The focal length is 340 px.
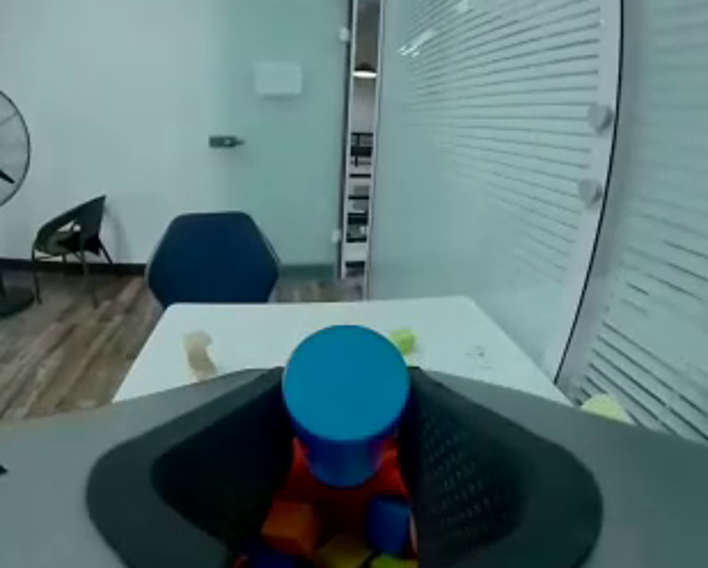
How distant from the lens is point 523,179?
52.4cm

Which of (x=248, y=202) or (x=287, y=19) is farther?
(x=248, y=202)

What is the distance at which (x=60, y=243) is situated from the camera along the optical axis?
1.838 metres

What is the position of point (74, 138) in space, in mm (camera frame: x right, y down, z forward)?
(-1943, -898, 1837)

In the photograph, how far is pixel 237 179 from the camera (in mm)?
2194

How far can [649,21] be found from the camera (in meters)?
0.245

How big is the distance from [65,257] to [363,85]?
2.606m

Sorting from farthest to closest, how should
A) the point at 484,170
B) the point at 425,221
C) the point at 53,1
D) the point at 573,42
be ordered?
the point at 53,1
the point at 425,221
the point at 484,170
the point at 573,42

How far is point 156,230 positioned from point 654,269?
103.73 inches

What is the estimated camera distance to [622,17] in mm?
272

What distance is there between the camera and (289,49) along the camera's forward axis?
6.008 feet

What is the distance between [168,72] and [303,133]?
0.993 m

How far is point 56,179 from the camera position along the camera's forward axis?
6.370ft

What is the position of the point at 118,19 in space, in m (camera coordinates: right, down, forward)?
(-1.553, -1.611, 1.523)

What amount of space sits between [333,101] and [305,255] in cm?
113.3

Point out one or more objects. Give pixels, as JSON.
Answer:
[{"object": "blue block", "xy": [347, 392]}]

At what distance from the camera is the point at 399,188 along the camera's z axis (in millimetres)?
1122
